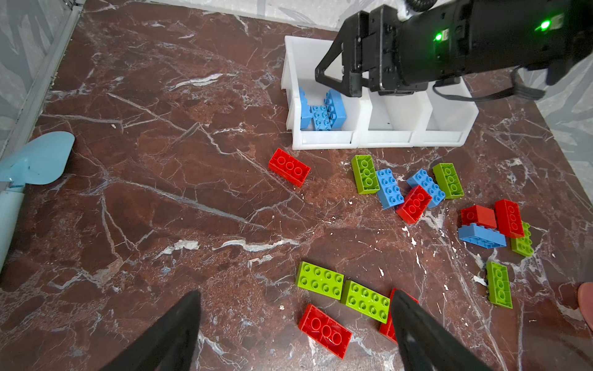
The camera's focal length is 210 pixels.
Which way must the camera pan, right or left, for the blue lego at (476, 235) to arrive at the middle of the frame?
Answer:
Right.
Scanning sideways across the image, starting from which edge, left or right, would the blue lego at (476, 235) turn up later?
Answer:
Left.
